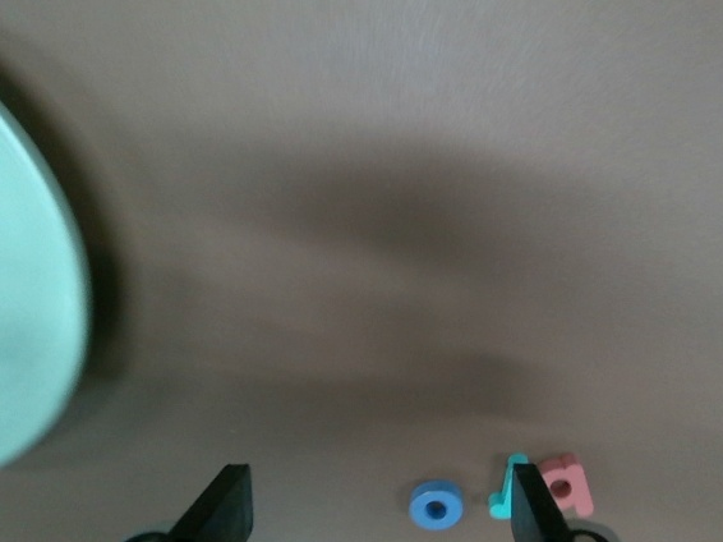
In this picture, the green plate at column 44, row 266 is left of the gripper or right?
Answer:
Left, judging by the image.
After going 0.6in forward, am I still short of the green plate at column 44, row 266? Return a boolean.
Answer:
true
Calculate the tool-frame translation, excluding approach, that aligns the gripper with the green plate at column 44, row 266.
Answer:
Move the gripper 5.3in to the left and 2.7in up.
